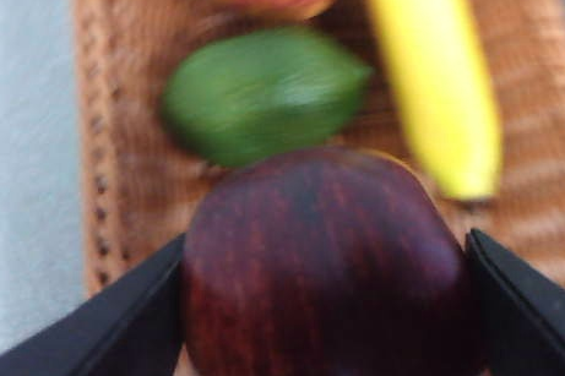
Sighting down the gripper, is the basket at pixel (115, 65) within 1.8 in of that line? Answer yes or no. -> no
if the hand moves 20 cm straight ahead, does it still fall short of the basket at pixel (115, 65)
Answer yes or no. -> no
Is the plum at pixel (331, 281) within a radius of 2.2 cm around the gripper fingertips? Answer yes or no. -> no
